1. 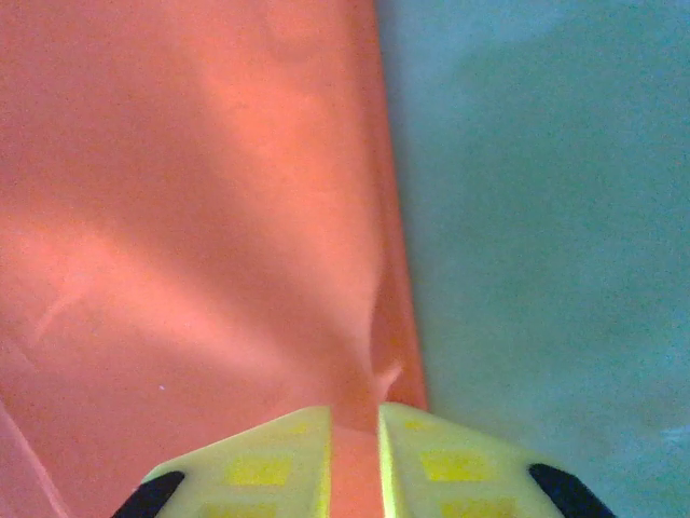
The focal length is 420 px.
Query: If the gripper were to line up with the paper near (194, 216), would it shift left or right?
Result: Left.
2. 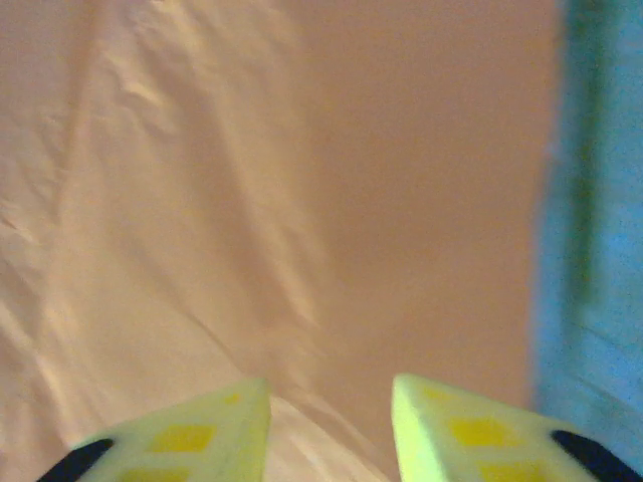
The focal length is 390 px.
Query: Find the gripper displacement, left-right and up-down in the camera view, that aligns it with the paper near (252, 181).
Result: Left by 0.044 meters / up by 0.008 meters.
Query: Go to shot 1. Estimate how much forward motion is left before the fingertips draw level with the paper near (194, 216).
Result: 0.031 meters.
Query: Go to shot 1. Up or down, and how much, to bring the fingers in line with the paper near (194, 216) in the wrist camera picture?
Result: Up by 0.038 meters.
